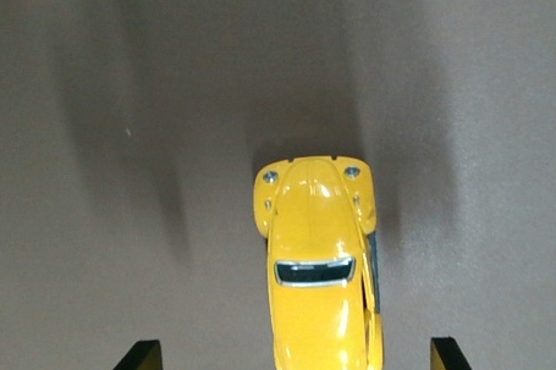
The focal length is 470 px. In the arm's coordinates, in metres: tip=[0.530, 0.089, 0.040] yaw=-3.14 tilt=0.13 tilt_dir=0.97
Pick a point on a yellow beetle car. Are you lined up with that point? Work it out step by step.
Yellow beetle car: pixel (314, 202)
Going straight down, the gripper lands at: (298, 346)
Offset right in the image ~ 0.006 m
Offset up in the image ~ 0.051 m
Image right, in the arm's axes = (cos(yaw), sin(yaw)) = (cos(-3.14), sin(-3.14)) = (-1.000, -0.002)
Image up, in the arm's axes = (-sin(yaw), cos(yaw)) = (0.002, -1.000)
Move = offset right * image right + offset up * image up = 0.006 * (-1.000, -0.002) + 0.051 * (0.002, -1.000) = (-0.006, -0.051) m
Target = tip + move = (0.530, 0.089) + (-0.006, -0.051) = (0.524, 0.038) m
Distance to move = sqrt((-0.006)**2 + (-0.051)**2) = 0.051 m
Lined up (within 0.02 m)? 0.051 >= 0.02, so no
